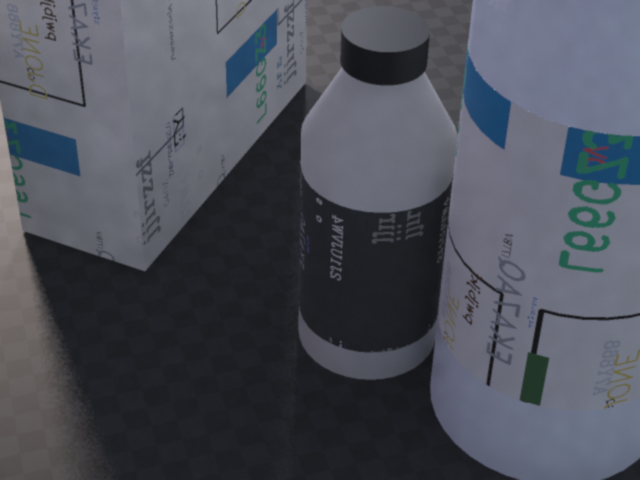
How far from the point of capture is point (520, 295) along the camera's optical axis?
16.05 inches

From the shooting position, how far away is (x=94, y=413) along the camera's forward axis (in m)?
0.48

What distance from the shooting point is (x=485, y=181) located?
1.297ft

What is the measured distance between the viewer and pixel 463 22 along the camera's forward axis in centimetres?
70.7

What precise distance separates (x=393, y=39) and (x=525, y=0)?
7.9 cm

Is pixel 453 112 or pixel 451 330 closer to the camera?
pixel 451 330

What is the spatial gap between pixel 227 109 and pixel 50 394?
159 millimetres

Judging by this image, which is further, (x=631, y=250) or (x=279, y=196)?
(x=279, y=196)

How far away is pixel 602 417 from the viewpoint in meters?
0.44

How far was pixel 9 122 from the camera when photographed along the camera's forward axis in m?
0.52

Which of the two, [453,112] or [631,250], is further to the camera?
[453,112]

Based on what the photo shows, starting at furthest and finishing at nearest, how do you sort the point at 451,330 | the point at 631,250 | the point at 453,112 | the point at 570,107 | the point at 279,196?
the point at 453,112 → the point at 279,196 → the point at 451,330 → the point at 631,250 → the point at 570,107

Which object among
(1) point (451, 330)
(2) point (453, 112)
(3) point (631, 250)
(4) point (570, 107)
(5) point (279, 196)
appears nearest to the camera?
(4) point (570, 107)

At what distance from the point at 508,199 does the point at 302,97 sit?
272 millimetres

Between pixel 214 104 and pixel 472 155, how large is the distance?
0.19 metres

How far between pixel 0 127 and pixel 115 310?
14.8cm

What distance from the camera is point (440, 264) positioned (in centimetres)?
47.9

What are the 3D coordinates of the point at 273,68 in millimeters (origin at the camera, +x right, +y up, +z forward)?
(-22, 83, 610)

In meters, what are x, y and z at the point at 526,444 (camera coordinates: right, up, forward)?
(0.073, -0.072, 0.447)

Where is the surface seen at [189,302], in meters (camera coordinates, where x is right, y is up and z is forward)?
(-0.054, -0.026, 0.528)

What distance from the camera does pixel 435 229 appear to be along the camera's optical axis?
1.508ft

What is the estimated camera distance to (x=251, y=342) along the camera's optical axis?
0.51 metres

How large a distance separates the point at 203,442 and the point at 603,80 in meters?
0.21
